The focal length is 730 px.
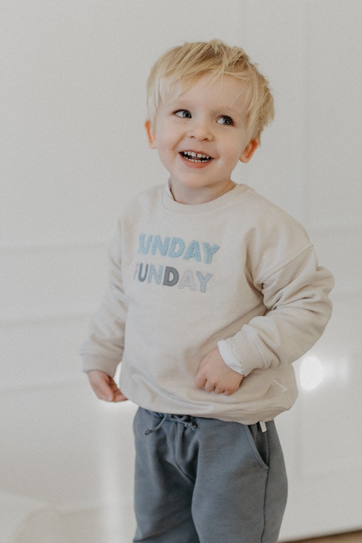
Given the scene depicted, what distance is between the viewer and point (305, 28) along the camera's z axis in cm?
199

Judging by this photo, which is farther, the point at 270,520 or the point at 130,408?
the point at 130,408

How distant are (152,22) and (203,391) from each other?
1.13 metres

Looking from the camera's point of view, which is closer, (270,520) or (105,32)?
(270,520)

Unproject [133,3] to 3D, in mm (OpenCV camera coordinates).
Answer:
(-121, -671, 1861)

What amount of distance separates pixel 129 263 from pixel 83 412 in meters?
0.91

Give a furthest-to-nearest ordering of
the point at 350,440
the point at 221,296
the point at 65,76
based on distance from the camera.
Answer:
the point at 350,440 → the point at 65,76 → the point at 221,296

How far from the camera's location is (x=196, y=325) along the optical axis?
3.59 ft

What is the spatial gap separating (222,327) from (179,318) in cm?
7

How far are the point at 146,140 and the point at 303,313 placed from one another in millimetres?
983

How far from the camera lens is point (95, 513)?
2.04m

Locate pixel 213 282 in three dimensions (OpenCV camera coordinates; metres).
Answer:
(0.05, 0.02, 1.09)

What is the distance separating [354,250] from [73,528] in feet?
3.70

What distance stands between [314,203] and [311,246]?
3.31 ft

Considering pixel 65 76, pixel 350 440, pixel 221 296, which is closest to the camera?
pixel 221 296

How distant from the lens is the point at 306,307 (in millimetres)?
1061

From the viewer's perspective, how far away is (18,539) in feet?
4.25

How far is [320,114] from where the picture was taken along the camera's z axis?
6.72 feet

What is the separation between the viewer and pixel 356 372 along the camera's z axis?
2.20 metres

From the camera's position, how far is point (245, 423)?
3.67ft

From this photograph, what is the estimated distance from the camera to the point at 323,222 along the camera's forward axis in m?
2.09

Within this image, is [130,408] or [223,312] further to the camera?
[130,408]

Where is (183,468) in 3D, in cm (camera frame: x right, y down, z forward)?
(0, 31, 115)
